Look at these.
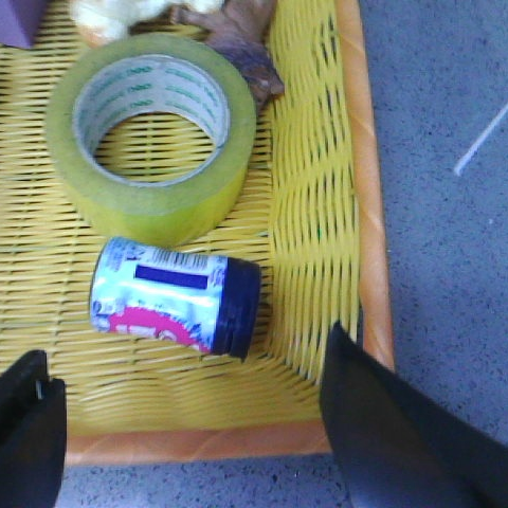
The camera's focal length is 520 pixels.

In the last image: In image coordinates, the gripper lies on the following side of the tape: right.
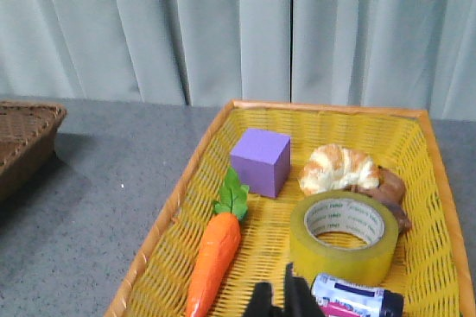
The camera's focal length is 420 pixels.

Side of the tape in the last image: right.
